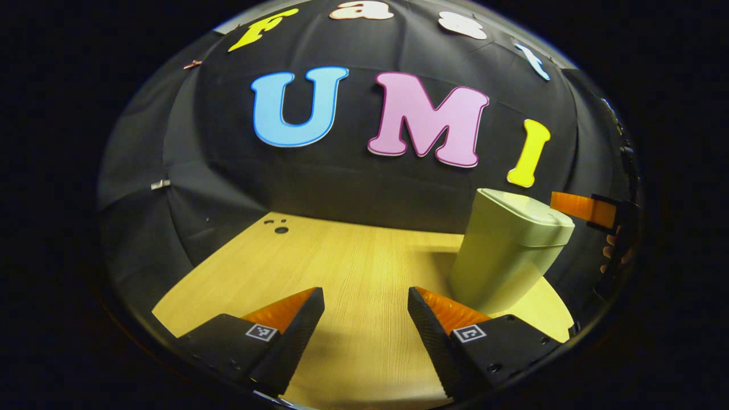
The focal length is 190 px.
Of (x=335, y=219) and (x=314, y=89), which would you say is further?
(x=335, y=219)

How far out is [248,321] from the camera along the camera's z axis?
71 millimetres

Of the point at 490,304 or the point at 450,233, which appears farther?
the point at 450,233

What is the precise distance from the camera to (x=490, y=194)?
0.297 meters

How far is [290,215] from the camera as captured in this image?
0.759m

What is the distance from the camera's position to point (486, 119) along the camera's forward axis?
421mm

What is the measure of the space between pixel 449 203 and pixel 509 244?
0.393 metres

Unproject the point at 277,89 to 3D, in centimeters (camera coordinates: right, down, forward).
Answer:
(-28.8, -44.8, 41.9)

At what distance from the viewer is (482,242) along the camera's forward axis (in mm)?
305

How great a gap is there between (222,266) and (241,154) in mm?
451

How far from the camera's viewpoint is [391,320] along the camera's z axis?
1.036 feet

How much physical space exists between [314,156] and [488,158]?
1.906 feet

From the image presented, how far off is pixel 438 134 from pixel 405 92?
17.7cm

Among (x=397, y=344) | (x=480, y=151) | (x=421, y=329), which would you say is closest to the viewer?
(x=421, y=329)

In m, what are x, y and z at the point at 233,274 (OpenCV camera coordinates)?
(-0.358, 0.198, 0.367)

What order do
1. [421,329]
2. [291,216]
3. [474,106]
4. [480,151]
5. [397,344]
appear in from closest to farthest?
[421,329]
[397,344]
[474,106]
[480,151]
[291,216]

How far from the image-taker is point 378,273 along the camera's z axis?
47.2cm

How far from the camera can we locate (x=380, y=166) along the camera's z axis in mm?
557

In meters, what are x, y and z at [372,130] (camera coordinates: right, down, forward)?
(0.019, -0.269, 0.492)

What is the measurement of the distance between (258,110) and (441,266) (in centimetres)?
83.5

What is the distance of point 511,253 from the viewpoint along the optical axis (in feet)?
0.702

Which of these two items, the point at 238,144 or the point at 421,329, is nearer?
the point at 421,329

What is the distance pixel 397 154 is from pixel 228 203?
697 mm
